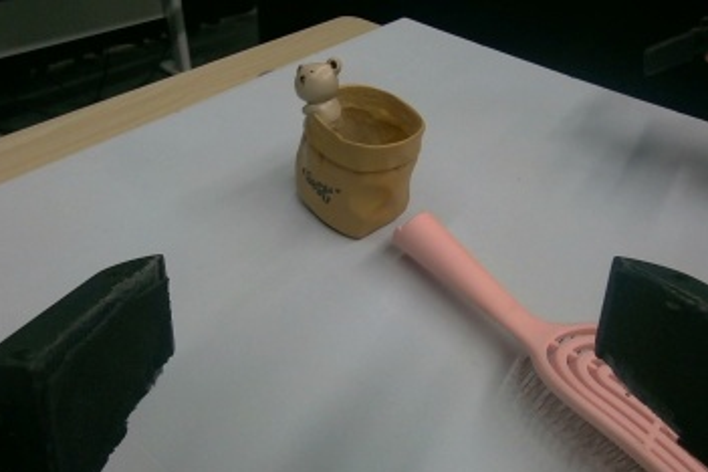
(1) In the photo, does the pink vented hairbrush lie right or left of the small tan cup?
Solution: Right
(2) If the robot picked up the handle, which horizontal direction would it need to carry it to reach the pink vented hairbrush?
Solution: Right
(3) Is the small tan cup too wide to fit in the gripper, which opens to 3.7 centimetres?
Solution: Yes
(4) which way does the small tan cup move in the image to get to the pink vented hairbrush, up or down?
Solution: Down
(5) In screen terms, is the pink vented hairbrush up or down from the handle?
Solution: Down
